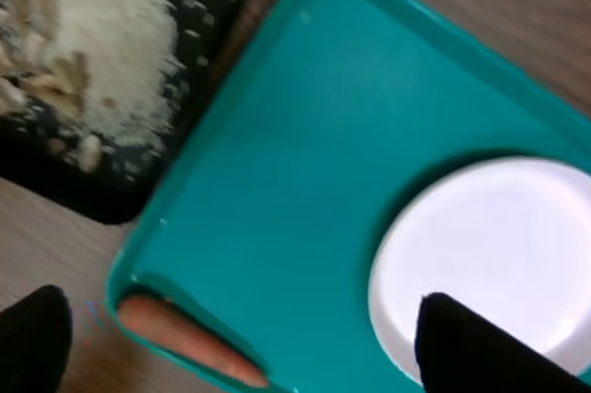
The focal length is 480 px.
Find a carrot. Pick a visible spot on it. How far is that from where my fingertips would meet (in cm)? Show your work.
Where the fingertips would meet: at (240, 311), depth ~ 9.5 cm
Carrot: at (192, 333), depth ~ 34.3 cm
Forward = object depth - fingertip depth = 34.3 - 9.5 = 24.8 cm
Right of the fingertips ~ -3.7 cm
Down from the fingertips ~ 10.4 cm
Straight-line distance = sqrt(forward**2 + right**2 + down**2) = sqrt(24.8**2 + (-3.7)**2 + 10.4**2) = 27.1 cm
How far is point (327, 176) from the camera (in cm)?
32.8
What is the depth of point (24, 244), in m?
0.343
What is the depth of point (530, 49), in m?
0.309
